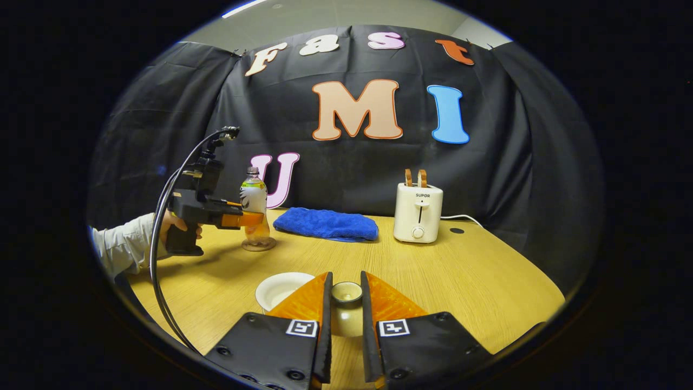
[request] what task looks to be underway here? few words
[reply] Handling a bottle and a small cup
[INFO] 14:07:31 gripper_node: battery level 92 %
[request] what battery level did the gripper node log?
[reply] The gripper node logged a battery level of 92 %.
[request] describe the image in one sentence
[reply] A fisheye wrist view of a wooden table with household items on it, two orange-fingered grippers at work, and big colourful letters on a black curtain behind.
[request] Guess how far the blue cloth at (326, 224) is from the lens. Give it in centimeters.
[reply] 54.8 centimetres
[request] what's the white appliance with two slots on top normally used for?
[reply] It's used for toasting slices of bread.
